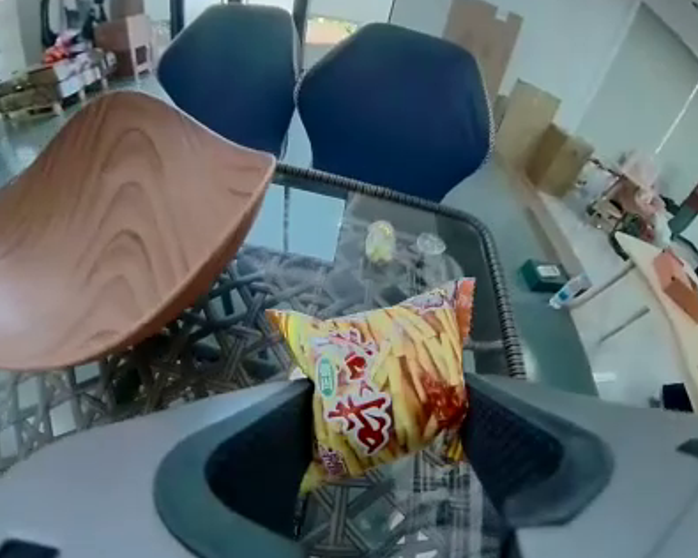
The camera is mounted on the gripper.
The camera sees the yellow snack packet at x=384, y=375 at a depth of 84mm.
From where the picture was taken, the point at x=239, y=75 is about 578mm away.
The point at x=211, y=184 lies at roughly 202mm from the camera.
